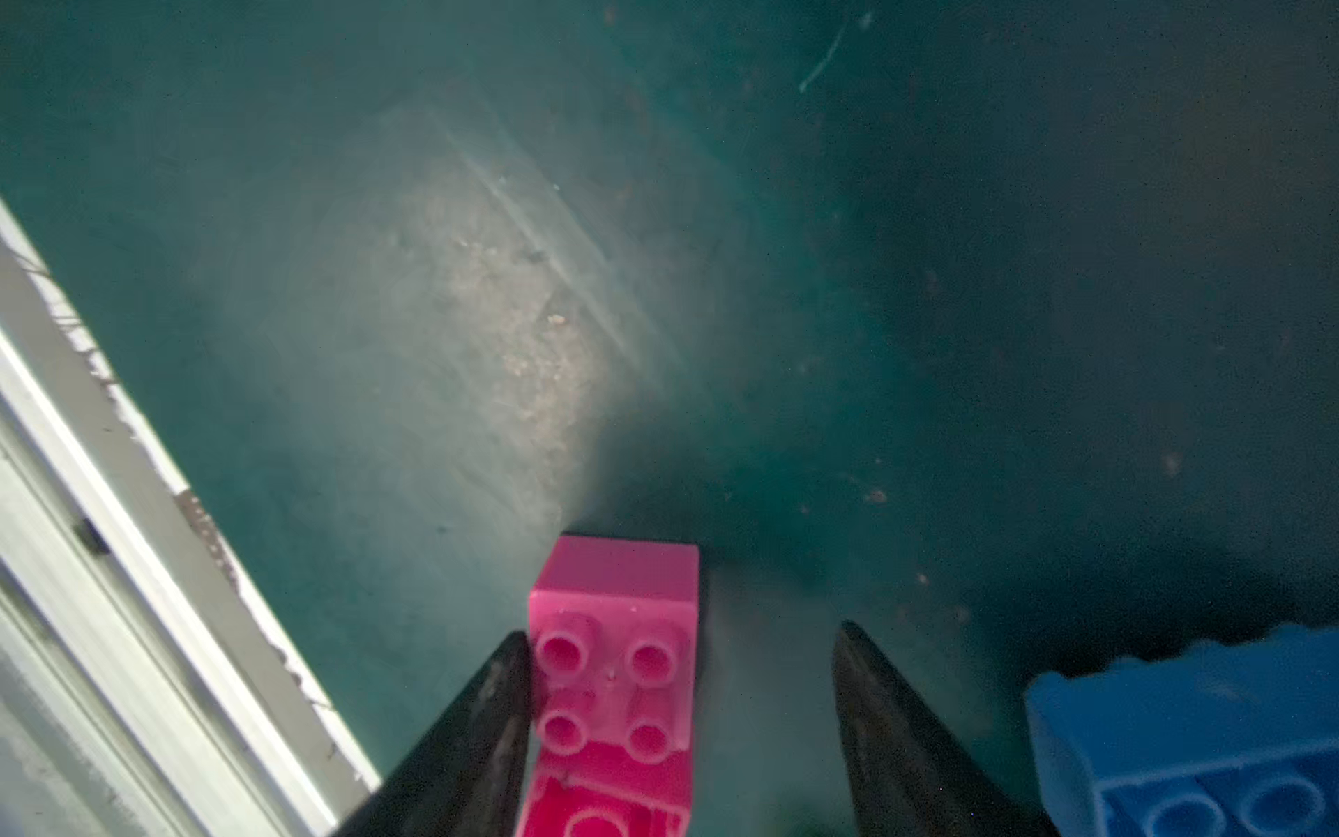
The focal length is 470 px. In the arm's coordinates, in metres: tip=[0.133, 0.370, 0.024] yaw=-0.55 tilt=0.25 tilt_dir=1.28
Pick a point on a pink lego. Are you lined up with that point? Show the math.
Pink lego: pixel (615, 653)
Spot straight below the gripper: (666, 654)
Error right in the picture ≈ -0.009 m
Error up in the picture ≈ 0.006 m
Picture right, in the arm's axes = (cos(yaw), sin(yaw)) = (cos(-0.55), sin(-0.55)) = (0.853, -0.523)
Picture up, in the arm's axes = (-sin(yaw), cos(yaw)) = (0.523, 0.853)
Move = error right × picture right + error up × picture up = -0.009 × (0.853, -0.523) + 0.006 × (0.523, 0.853) = (-0.005, 0.010) m
Target = tip + move = (0.133, 0.370) + (-0.005, 0.010) = (0.128, 0.380) m
Length of the move = √((-0.005)² + 0.010²) = 0.011 m
Lined up (within 0.02 m)? 0.011 < 0.02, so yes
